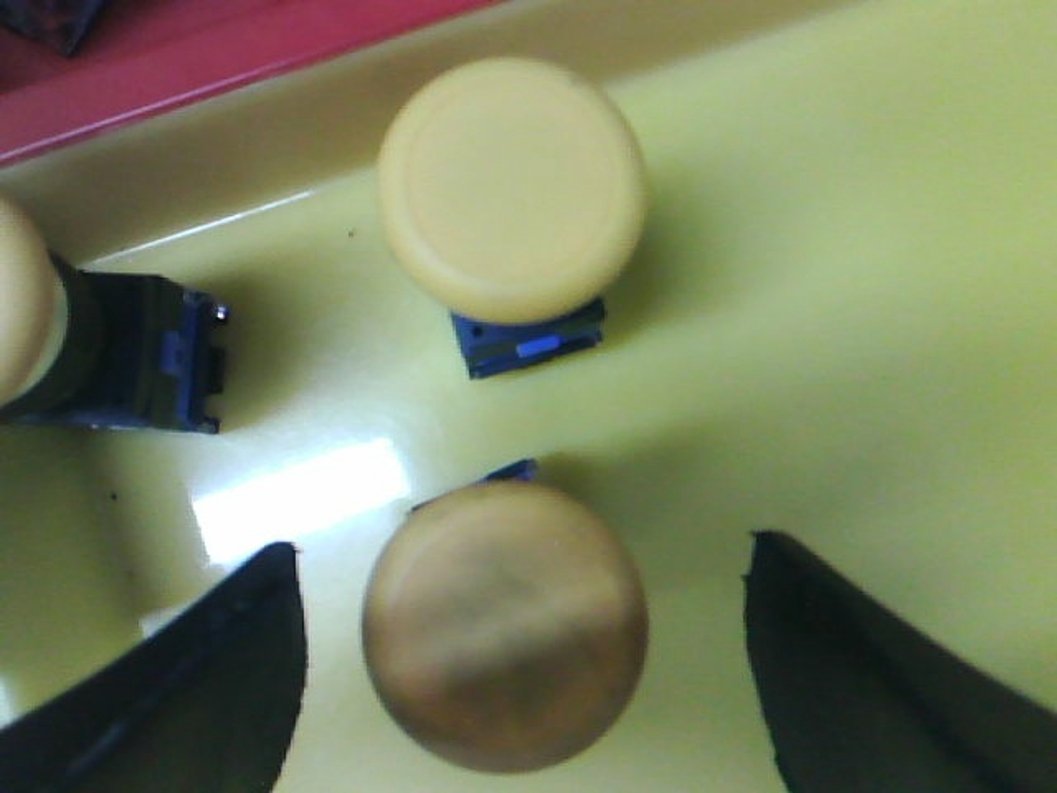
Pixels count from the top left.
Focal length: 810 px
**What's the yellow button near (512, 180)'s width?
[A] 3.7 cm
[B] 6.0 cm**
[A]

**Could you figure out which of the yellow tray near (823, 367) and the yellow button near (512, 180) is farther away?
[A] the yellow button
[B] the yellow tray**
[B]

